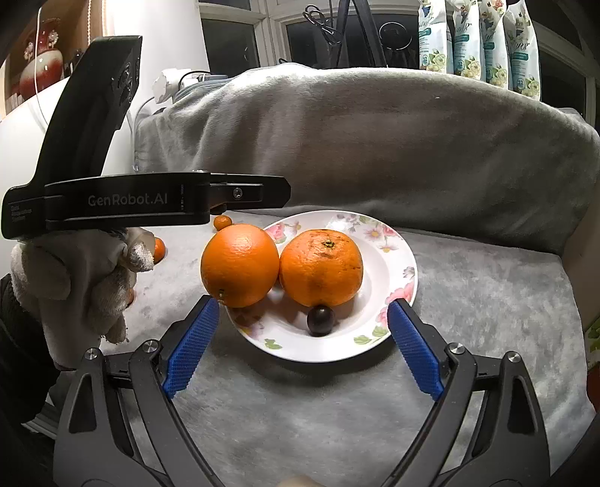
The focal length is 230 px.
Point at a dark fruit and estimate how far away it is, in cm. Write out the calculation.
Position in the image: (321, 318)
Edges: (307, 320), (335, 320)
Apparent span = 335 − 307 = 28 px
True span ≈ 2.2 cm
Distance from the camera = focal length × true span / apparent span = 230 × 2.2 / 28 = 18.1 cm
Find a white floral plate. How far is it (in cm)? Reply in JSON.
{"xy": [273, 323], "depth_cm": 18.7}
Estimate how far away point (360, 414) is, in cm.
12.3
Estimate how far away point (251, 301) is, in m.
0.166
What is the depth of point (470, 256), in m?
0.217
